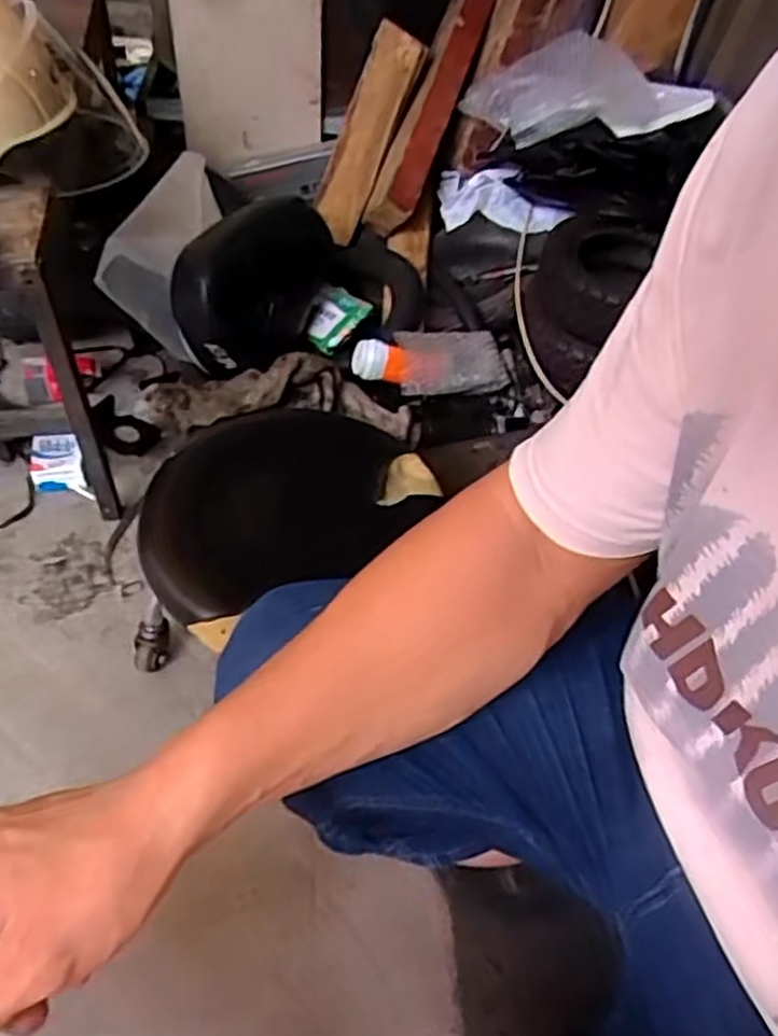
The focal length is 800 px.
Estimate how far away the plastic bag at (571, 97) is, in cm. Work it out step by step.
Edges: (467, 116), (710, 90)
Real size ≈ 38.4 cm
Apparent size = √((710 − 467)² + (116 − 90)²) = 244 px
Depth = focal length × real size ÷ apparent size = 800 × 38.4 ÷ 244 = 125.9 cm
